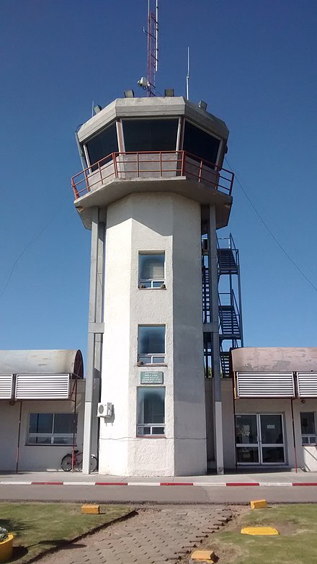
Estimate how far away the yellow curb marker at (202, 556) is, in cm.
752.3
